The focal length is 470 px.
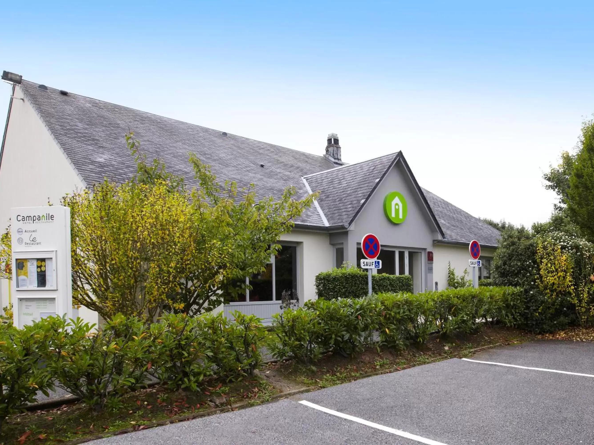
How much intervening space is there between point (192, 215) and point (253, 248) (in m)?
1.50

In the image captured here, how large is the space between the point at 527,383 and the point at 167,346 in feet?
18.1

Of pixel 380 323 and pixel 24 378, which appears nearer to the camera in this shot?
pixel 24 378

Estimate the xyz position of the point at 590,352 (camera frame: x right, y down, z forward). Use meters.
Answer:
(6.27, 2.77, 10.00)

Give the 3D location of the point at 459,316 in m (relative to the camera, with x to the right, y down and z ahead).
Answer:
(3.65, 2.10, 10.47)

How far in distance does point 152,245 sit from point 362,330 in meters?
3.95

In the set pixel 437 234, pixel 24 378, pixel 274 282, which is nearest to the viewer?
pixel 24 378

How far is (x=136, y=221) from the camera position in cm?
697

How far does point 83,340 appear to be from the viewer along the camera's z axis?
17.7ft

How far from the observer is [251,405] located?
20.1ft

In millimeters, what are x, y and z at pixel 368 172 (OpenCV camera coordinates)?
(2626, -1835, 17218)

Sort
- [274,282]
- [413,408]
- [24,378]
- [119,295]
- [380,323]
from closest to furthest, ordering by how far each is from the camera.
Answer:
[24,378] → [413,408] → [119,295] → [380,323] → [274,282]

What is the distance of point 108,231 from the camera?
6949mm

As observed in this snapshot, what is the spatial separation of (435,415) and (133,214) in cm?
500

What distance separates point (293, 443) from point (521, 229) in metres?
11.4

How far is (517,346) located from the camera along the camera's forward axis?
10.8m

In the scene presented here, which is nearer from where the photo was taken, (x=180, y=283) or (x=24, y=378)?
(x=24, y=378)

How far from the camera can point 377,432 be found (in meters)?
5.12

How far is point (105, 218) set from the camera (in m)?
7.14

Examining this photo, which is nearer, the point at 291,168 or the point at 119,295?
the point at 119,295

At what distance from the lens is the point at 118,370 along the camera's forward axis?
5601 millimetres

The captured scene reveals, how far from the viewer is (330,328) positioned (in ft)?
26.0

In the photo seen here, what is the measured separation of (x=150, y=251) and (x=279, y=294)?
299 inches
